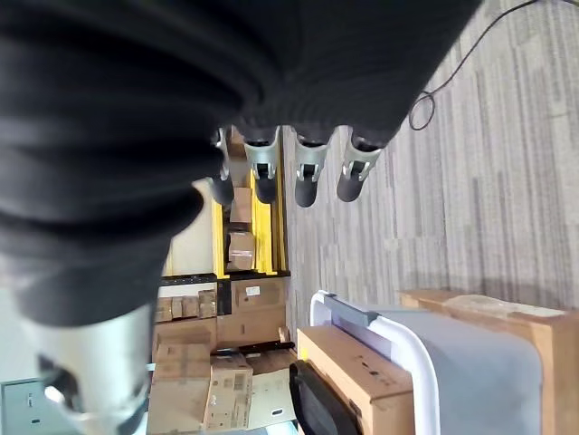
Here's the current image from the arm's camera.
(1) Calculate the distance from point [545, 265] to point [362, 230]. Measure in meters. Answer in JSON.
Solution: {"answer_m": 0.74}
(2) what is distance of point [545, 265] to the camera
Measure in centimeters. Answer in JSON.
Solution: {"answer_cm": 69}
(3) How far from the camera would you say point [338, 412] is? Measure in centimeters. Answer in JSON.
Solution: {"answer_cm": 50}
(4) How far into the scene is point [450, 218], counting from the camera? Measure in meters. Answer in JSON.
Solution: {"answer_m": 0.94}
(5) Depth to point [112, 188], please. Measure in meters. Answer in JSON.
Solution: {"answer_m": 0.06}
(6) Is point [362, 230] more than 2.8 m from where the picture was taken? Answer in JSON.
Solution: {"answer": false}
